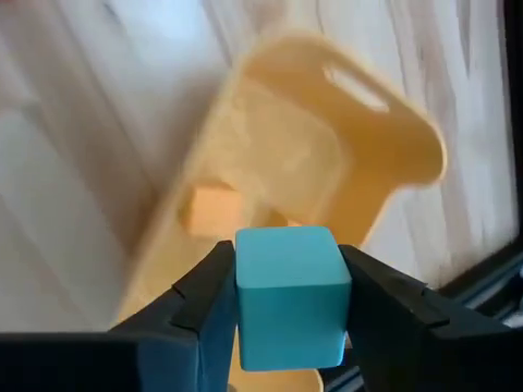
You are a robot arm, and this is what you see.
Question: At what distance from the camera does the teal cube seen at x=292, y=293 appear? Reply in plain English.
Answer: The teal cube seen at x=292, y=293 is at a depth of 9 cm.

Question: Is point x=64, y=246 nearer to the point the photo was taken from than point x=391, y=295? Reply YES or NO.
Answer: NO

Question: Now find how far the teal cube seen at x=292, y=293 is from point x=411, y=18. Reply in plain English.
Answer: The distance of point x=411, y=18 from the teal cube seen at x=292, y=293 is about 26 cm.

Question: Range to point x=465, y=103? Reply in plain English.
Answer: Seen from the camera, point x=465, y=103 lies at a depth of 31 cm.

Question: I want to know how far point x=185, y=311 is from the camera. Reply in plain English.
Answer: Looking through the camera, point x=185, y=311 is about 6 cm away.

